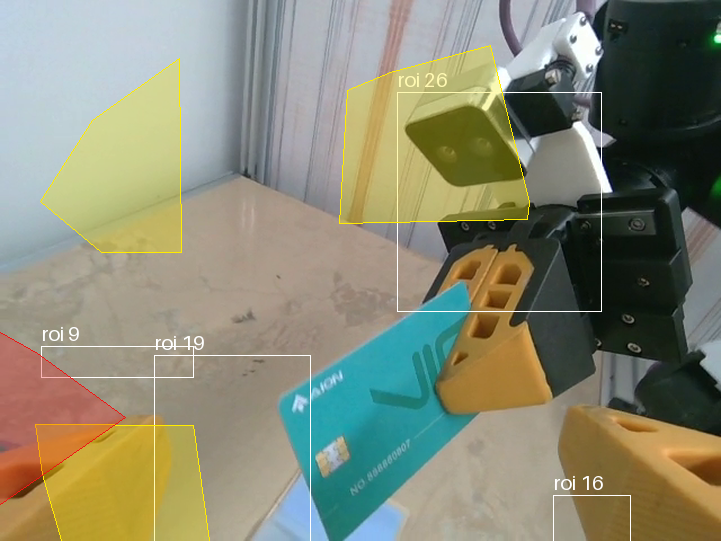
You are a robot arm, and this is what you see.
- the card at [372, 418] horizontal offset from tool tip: Right 0.4 centimeters.
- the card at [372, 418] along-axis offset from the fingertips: 3.6 centimeters.
